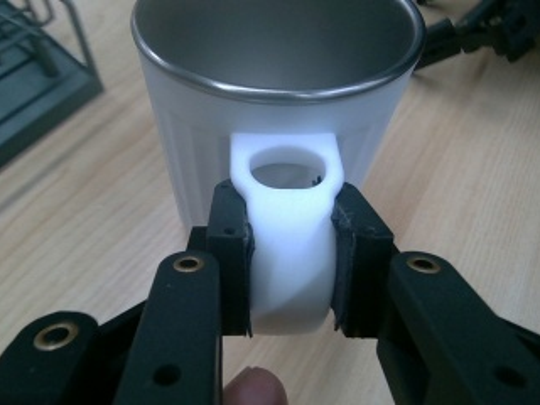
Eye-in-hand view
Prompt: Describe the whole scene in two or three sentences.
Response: A black two-jaw gripper is holding the handle of a white mug with a metal rim and a grey inside. The mug is over a light wood-grain surface, with part of a dark rack at the upper left and a black jointed object at the upper right. A fingertip shows at the bottom edge.

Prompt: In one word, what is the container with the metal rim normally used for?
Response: Drinking

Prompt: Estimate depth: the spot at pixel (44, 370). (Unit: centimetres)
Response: 5.1cm

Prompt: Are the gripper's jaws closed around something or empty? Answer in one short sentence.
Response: The jaws are closed around the white handle.

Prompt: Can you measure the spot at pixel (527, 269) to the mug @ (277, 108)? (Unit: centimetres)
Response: 17.5cm

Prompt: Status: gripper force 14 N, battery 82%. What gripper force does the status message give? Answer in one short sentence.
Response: The gripper force is 14 N.

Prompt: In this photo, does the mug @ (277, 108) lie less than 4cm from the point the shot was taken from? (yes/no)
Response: no

